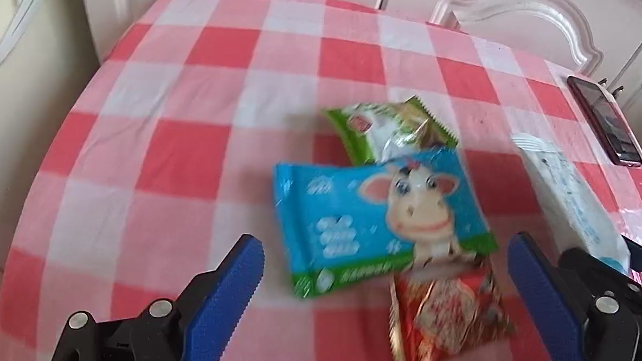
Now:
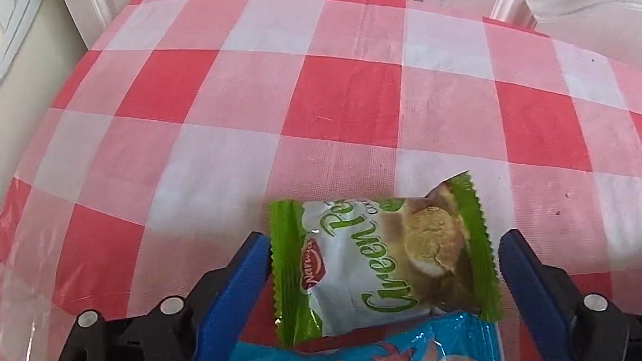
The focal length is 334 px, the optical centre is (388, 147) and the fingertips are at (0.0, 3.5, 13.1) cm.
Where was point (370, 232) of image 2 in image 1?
[385, 109]
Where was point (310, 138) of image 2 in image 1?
[336, 79]
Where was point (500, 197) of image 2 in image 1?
[446, 110]
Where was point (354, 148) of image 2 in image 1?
[362, 84]
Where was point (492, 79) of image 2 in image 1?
[434, 55]
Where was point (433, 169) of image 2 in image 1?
[407, 95]
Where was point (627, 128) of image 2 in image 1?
[524, 86]
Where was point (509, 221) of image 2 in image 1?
[454, 122]
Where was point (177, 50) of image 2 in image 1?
[225, 27]
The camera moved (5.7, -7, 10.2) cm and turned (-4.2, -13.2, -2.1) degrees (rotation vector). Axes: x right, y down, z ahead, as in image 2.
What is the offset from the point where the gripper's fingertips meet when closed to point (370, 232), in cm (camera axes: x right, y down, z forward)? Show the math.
Match in image 1: (385, 109)
Lens distortion: small
Corrected for the turn = (385, 109) rotated by (4.2, 13.2, 2.1) degrees = (466, 84)
Disparity in y = 84 - 232 = -148 px
Pixels from centre = 84 - 147 = -63 px
Depth = (focal length * move down - pixels from centre * move ahead) / disparity = (334 * (-7) - (-63) * 10.2) / (-148) = (-2338 - (-642.6)) / (-148) = -1695.4 / (-148) = 11.5 cm
Right of the camera = (x - centre x) * depth / focal length = (370 - 388) * 11.5 / 334 = -0.6 cm
Down from the camera = (y - centre y) * depth / focal length = (232 - 147) * 11.5 / 334 = 2.9 cm
From the fingertips = (right, down, depth) - fingertips = (-0.6, 2.9, 11.5) - (0.0, 3.5, 13.1) = (-0.6, -0.6, -1.6) cm
Would closing now pinch that exact spot? yes
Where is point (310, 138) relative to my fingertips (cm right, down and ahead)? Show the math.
Match in image 1: (336, 79)
Lens distortion: small
Corrected for the turn = (336, 79) rotated by (4.2, 13.2, 2.1) degrees = (416, 53)
Disparity in x = 416 - 310 = 106 px
Pixels from centre = 416 - 388 = 28 px
Depth = (focal length * move right - pixels from centre * move ahead) / disparity = (334 * 5.7 - 28 * 10.2) / 106 = (1903.8 - 285.6) / 106 = 1618.2 / 106 = 15.3 cm
Right of the camera = (x - centre x) * depth / focal length = (310 - 388) * 15.3 / 334 = -3.6 cm
Down from the camera = (y - centre y) * depth / focal length = (138 - 147) * 15.3 / 334 = -0.4 cm
From the fingertips = (right, down, depth) - fingertips = (-3.6, -0.4, 15.3) - (0.0, 3.5, 13.1) = (-3.6, -3.9, 2.2) cm
Would closing now pinch that exact spot? no
